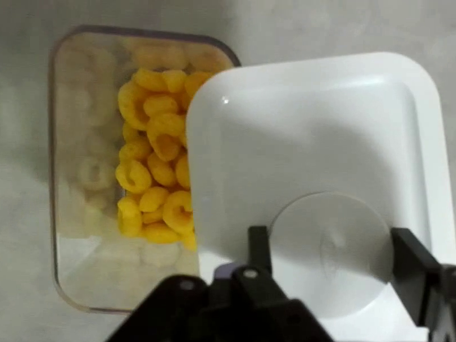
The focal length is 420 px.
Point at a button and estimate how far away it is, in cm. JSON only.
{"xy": [332, 258], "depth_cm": 16.5}
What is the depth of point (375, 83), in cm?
17.3
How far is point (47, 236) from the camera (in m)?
0.39
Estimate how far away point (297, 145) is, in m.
0.17
